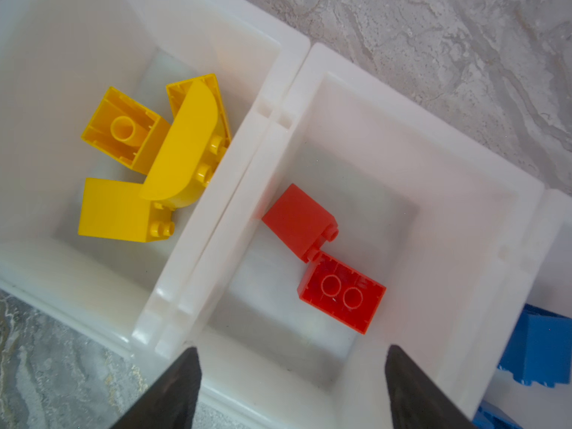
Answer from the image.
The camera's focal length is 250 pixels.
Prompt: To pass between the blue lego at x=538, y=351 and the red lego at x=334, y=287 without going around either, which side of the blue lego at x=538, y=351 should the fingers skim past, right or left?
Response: left

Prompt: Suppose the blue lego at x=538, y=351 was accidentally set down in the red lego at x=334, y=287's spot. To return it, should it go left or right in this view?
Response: right

